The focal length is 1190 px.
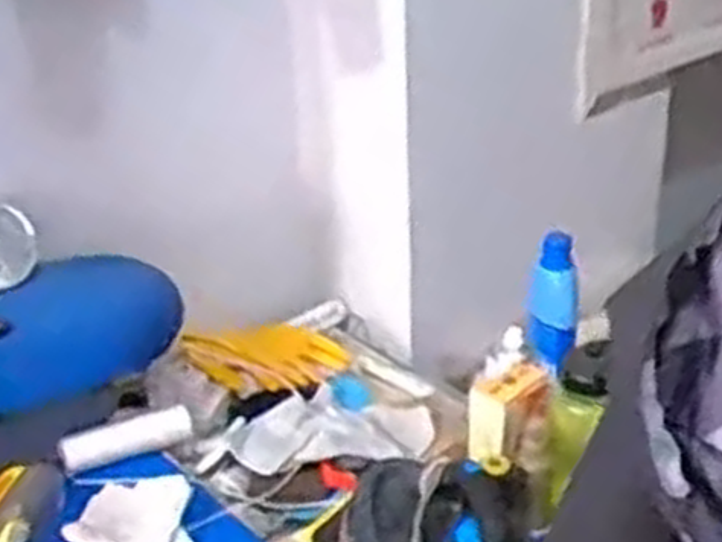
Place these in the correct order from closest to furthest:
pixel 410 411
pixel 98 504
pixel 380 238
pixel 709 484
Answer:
pixel 709 484 → pixel 98 504 → pixel 410 411 → pixel 380 238

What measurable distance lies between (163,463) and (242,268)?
0.45 metres

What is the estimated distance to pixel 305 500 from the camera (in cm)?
139.6

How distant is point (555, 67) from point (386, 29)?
1.001 feet

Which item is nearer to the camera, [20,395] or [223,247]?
[20,395]

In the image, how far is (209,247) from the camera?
5.727 ft

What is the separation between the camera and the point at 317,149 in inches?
65.03

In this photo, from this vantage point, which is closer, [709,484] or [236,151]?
[709,484]

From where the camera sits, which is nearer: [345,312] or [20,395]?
[20,395]

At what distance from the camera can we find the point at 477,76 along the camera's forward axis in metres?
1.63

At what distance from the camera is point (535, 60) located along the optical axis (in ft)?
5.53

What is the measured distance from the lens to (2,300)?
135.6cm

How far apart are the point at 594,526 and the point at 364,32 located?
1.19 meters

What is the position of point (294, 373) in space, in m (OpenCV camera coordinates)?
(-0.090, 0.139, 1.600)

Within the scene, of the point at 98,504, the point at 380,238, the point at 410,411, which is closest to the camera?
the point at 98,504

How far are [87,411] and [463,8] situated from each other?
2.290 ft

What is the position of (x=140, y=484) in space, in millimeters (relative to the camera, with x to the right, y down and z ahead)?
(-247, 240, 1310)

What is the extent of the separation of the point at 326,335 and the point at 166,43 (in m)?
0.49

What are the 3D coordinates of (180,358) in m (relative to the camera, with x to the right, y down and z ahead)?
(-0.246, 0.119, 1.606)

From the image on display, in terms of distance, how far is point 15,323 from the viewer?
1333mm

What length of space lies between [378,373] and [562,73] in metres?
0.49

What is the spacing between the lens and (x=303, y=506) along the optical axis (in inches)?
54.79

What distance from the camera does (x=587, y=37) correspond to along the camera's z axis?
172.8 centimetres
